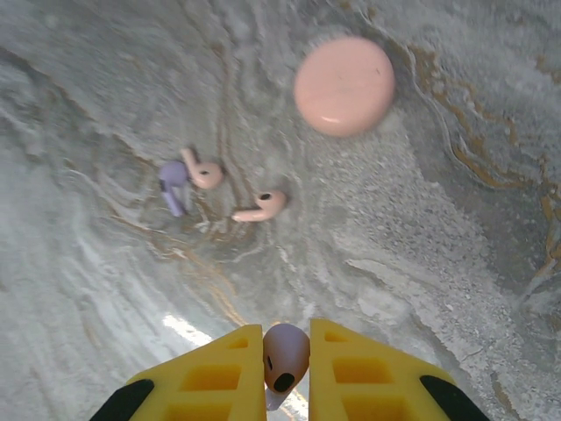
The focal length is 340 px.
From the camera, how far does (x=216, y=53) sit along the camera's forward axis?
0.21 metres

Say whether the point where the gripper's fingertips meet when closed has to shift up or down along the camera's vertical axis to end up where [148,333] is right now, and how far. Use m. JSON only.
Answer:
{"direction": "down", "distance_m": 0.040}

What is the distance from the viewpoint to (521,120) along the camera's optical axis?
0.16m

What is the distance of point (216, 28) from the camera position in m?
0.21

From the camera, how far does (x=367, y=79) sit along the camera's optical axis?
0.16m

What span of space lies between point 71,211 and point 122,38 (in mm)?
126

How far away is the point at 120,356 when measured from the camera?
0.706 ft

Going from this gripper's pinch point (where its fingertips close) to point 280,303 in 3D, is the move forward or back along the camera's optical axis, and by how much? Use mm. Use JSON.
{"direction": "forward", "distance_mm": 92}

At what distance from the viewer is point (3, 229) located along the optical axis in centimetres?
25.7

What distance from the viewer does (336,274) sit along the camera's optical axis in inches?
6.98

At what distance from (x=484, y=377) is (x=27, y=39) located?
37.4 centimetres

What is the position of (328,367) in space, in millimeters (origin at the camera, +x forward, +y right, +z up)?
(67, 9, -31)

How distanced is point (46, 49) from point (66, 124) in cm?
6.5

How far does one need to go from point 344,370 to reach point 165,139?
0.19 m

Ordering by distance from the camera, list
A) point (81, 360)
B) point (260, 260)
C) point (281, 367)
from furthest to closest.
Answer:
point (81, 360) > point (260, 260) > point (281, 367)

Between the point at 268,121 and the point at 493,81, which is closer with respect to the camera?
the point at 493,81

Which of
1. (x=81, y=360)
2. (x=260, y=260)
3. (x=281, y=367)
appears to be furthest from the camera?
(x=81, y=360)

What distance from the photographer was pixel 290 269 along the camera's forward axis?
0.607 feet

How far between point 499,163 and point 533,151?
0.048 ft

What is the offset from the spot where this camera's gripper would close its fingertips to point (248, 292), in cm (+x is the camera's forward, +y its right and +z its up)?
(9.8, -2.0, -1.0)

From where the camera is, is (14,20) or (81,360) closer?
(81,360)

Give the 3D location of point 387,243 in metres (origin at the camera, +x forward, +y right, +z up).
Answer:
(0.171, 0.053, -0.016)

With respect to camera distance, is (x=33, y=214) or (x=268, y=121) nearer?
(x=268, y=121)

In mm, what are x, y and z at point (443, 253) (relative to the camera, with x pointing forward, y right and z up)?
(162, 77, -20)

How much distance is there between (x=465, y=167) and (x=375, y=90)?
56mm

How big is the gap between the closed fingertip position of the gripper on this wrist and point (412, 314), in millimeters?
96

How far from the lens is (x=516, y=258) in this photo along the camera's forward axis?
153 mm
